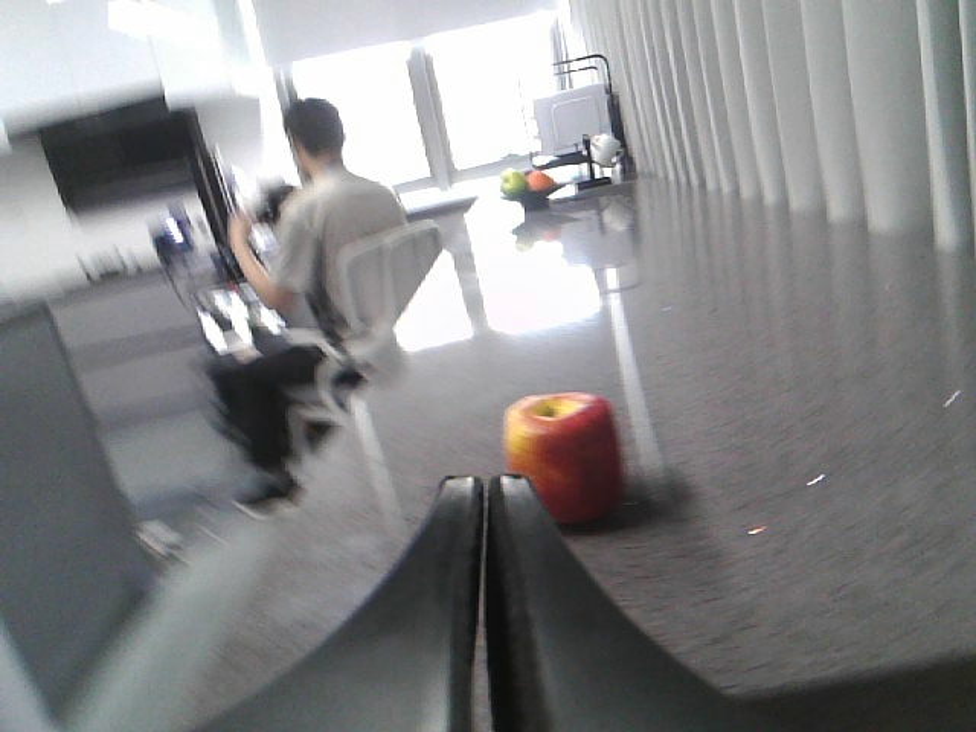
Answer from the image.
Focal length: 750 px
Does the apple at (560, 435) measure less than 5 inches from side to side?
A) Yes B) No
A

